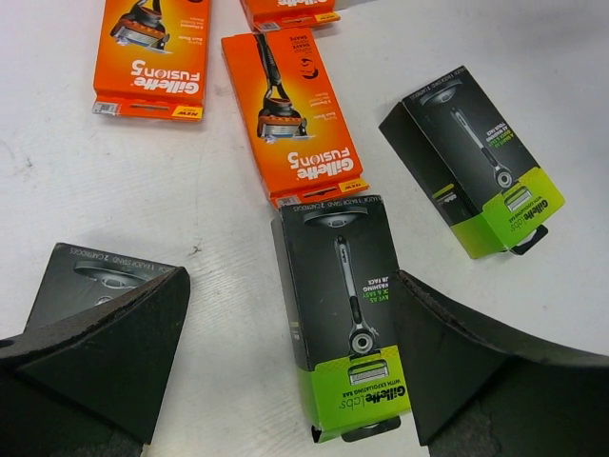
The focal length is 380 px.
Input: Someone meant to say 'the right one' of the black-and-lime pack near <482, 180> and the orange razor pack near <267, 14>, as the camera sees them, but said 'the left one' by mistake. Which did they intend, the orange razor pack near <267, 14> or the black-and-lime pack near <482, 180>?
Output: The black-and-lime pack
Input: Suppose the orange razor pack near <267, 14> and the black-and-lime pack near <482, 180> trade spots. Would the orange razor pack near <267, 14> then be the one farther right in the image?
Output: Yes
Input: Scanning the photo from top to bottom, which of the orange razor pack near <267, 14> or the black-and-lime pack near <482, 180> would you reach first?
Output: The orange razor pack
